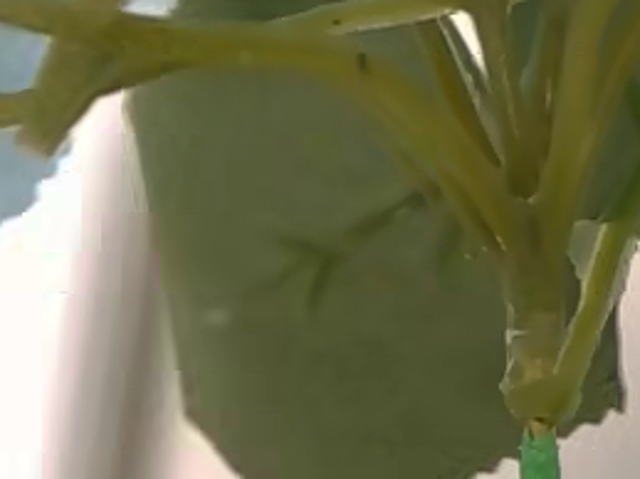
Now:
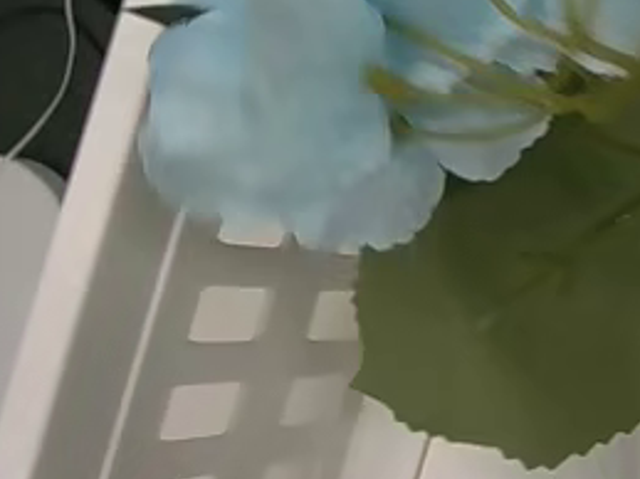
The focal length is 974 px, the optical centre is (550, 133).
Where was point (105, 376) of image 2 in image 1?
out of view
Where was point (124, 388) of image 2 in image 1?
out of view
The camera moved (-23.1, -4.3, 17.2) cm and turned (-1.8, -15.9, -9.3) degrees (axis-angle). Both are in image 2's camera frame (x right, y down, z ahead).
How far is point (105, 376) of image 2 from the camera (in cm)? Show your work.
Same point in image 1: out of view, so can't triangulate
Depth by eye ≈ 22.3 cm
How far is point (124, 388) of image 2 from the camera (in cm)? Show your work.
Same point in image 1: out of view, so can't triangulate
Depth by eye ≈ 22.9 cm
